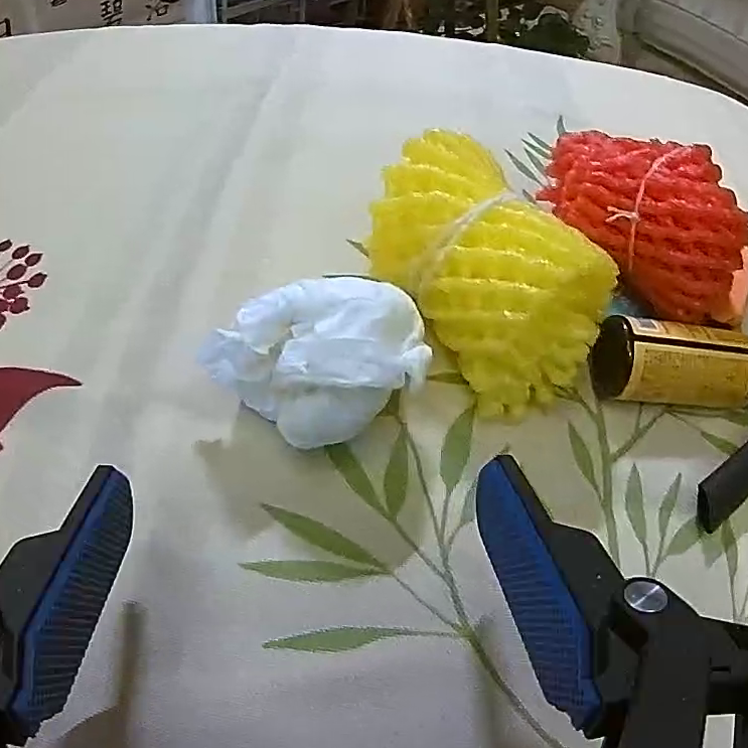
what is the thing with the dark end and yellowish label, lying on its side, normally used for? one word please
storage

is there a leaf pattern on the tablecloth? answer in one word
yes

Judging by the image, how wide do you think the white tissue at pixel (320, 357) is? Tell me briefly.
The true width of the white tissue at pixel (320, 357) is 44 mm.

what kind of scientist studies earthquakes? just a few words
a seismologist

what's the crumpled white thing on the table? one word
tissue

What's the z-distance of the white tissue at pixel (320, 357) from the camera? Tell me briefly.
The white tissue at pixel (320, 357) sits 132 mm from the camera.

